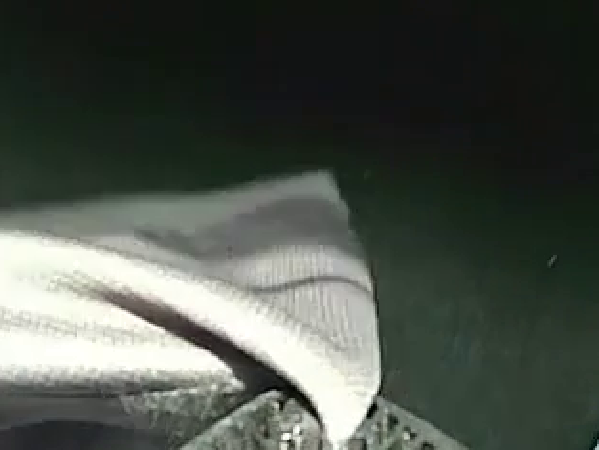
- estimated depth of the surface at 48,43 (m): 0.270
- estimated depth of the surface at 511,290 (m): 0.257
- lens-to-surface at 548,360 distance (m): 0.250
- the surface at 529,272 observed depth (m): 0.259
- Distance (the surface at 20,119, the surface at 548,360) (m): 0.169
